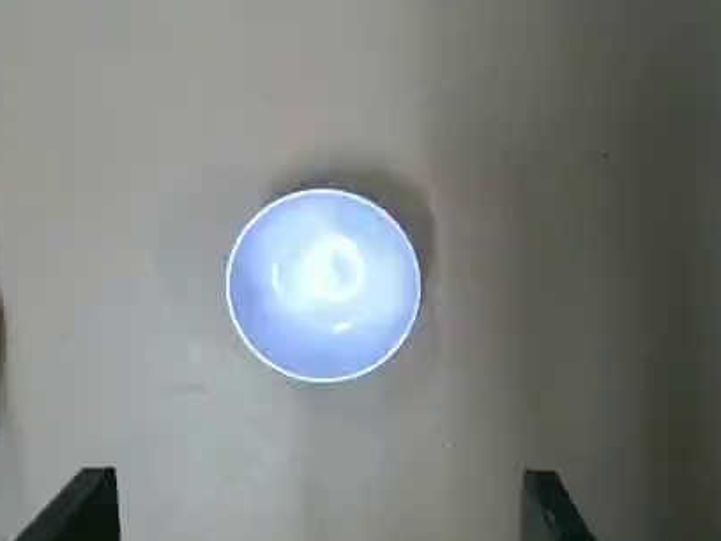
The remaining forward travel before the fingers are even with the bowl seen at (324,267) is 367 mm.
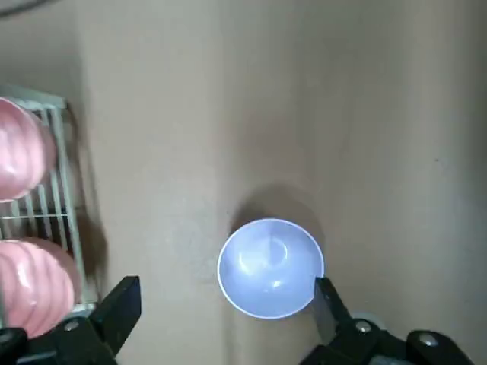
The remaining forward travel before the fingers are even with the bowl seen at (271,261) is 251 mm.
